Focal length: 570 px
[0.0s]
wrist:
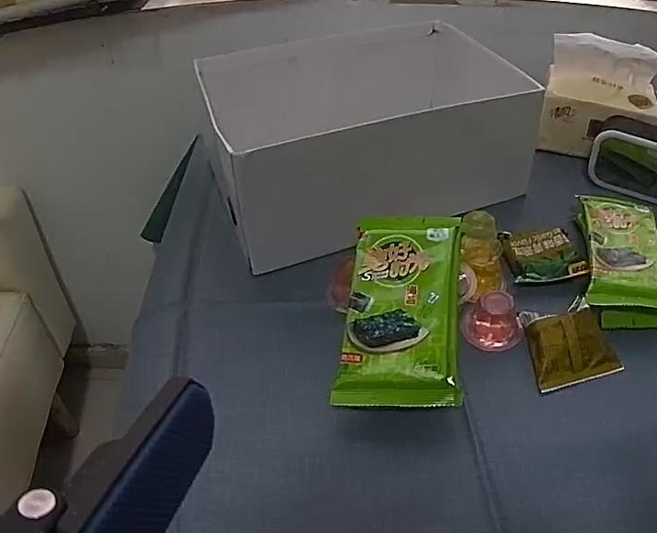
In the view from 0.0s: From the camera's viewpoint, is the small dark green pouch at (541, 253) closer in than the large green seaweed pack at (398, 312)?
no
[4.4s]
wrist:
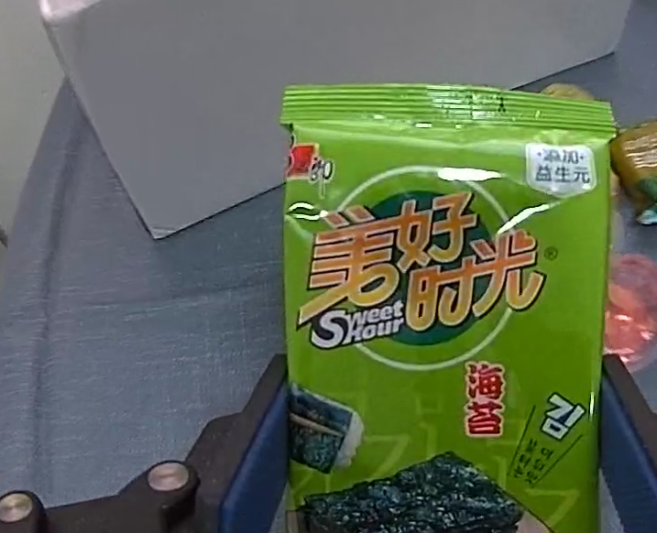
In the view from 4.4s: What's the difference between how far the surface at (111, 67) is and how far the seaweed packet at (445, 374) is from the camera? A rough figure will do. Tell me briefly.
Approximately 7 cm.
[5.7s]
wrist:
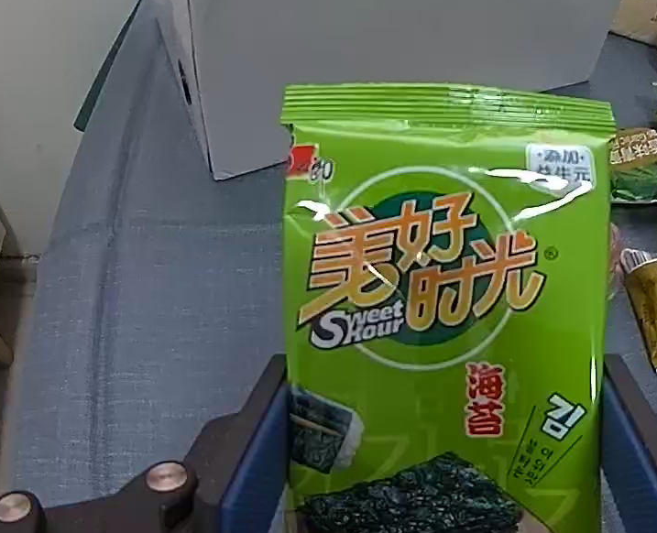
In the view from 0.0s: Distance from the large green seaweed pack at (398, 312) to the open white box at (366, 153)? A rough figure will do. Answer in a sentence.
My estimate is 14 cm.
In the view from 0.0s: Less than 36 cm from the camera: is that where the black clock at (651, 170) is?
no
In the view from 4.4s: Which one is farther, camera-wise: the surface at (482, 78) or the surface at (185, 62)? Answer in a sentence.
I'd go with the surface at (482, 78).
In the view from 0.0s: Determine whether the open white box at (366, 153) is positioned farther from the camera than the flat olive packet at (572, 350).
yes
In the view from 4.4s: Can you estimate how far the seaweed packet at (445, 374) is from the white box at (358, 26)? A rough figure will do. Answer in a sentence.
They're about 16 cm apart.
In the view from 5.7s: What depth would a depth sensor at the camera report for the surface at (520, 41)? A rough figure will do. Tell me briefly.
Around 32 cm.
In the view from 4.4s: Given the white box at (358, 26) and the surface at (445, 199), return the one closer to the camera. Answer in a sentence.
That would be the surface at (445, 199).
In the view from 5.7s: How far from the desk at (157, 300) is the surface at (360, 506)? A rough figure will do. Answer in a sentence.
I'd say 19 cm.
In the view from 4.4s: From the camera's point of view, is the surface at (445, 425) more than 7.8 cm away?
yes
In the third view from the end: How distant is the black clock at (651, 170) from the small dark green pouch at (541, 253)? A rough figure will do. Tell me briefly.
approx 18 cm
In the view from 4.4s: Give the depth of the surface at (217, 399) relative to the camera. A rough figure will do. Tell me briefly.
21 cm.
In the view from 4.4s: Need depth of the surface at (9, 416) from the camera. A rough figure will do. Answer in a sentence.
It's about 21 cm away.
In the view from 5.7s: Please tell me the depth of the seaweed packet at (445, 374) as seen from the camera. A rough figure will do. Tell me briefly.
Maybe 11 cm.
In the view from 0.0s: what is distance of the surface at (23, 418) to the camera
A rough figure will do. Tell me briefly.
81 cm.
